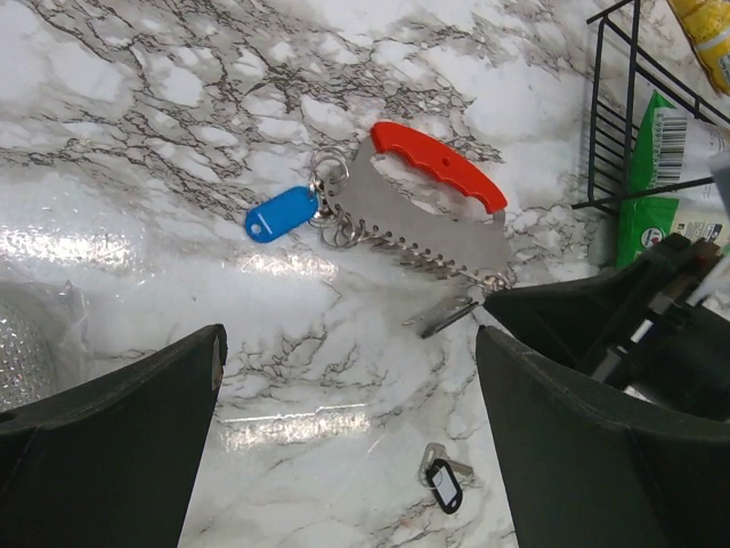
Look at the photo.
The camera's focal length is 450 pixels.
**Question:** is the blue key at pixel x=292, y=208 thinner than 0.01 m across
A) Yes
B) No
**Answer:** B

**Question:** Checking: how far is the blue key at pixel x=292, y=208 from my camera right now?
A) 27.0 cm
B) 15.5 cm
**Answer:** A

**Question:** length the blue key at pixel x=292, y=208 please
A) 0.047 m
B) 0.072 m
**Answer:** A

